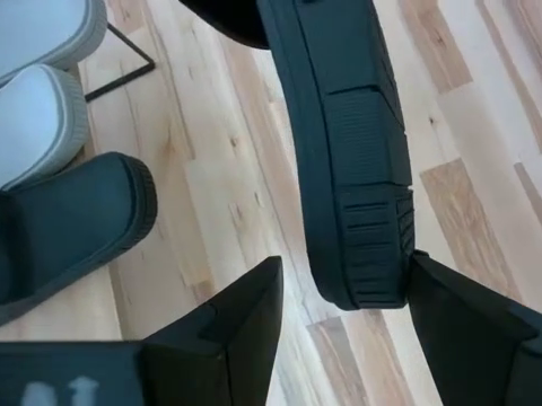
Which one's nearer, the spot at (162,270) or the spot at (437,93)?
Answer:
The spot at (437,93).
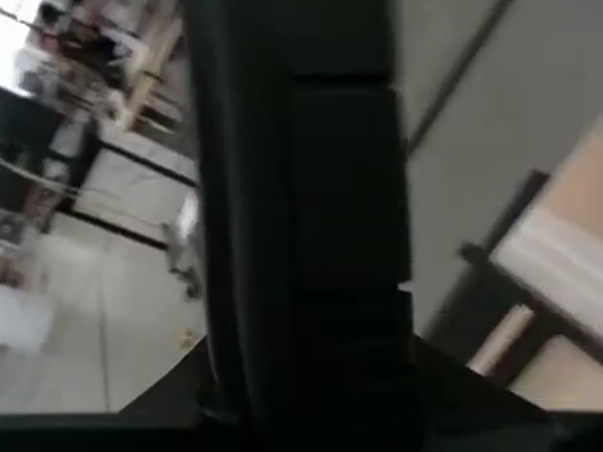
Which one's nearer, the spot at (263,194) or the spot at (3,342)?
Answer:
The spot at (263,194).
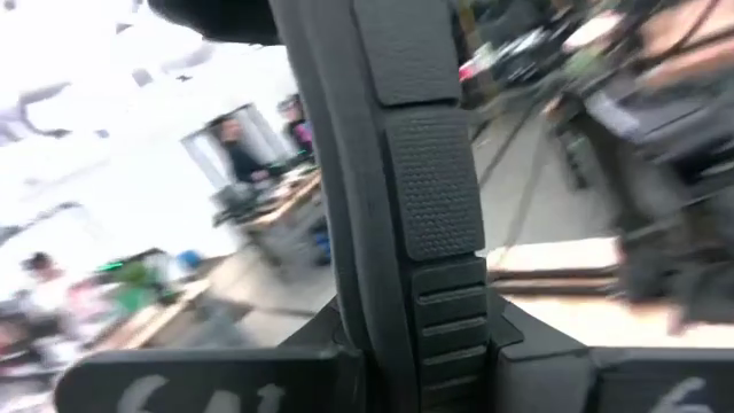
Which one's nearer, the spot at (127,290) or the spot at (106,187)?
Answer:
The spot at (127,290).
